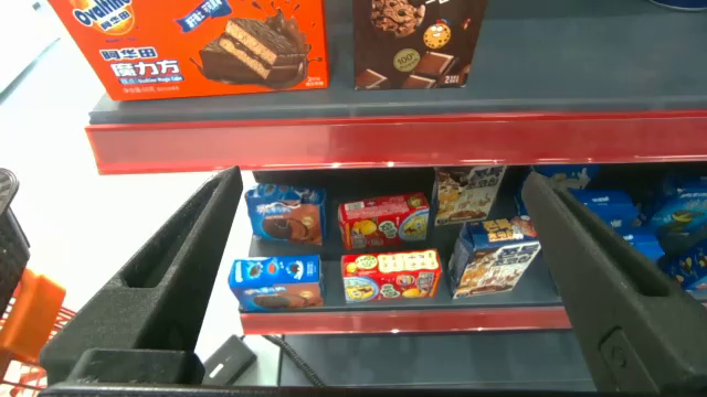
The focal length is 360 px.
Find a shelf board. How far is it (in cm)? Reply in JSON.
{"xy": [582, 94], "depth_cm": 27.3}
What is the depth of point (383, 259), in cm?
54.7
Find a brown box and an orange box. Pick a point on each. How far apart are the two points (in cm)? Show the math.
Brown box: at (415, 34), depth: about 24.4 cm
Orange box: at (182, 49), depth: about 24.8 cm
Gap in the image plane: about 16.1 cm
Depth gap = 24.8 - 24.4 = 0.4 cm
Distance = sqrt(gap in the image plane^2 + depth gap^2) = sqrt(16.1^2 + 0.4^2) = 16.1 cm
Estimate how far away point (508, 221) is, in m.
0.503
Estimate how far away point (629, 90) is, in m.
0.278
